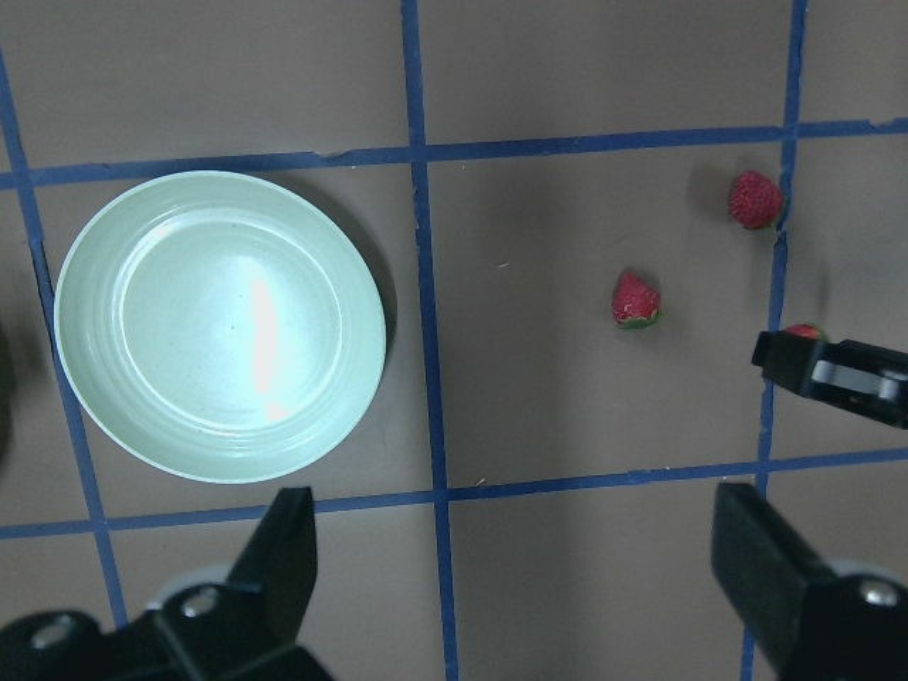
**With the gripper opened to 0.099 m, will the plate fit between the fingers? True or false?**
False

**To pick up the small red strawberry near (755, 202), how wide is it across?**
Width-wise, the small red strawberry near (755, 202) comes in at 0.034 m.

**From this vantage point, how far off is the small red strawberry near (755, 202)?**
From where the picture was taken, the small red strawberry near (755, 202) is about 0.411 m away.

